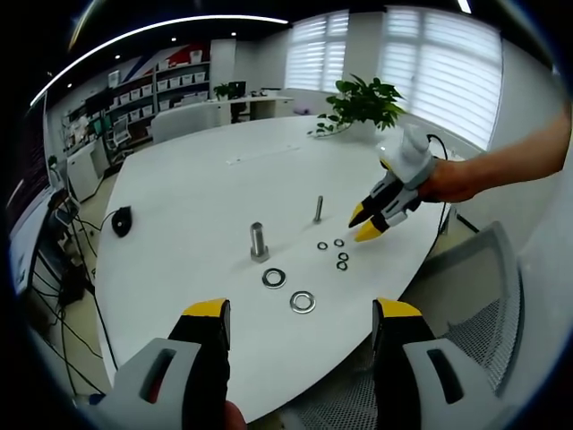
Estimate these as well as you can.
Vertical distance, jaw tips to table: 0.133m
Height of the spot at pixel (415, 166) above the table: 0.177m
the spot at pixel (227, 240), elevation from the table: 0.000m
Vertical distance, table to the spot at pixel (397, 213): 0.100m
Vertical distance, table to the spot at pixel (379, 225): 0.071m
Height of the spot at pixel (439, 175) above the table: 0.174m
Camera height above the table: 0.253m
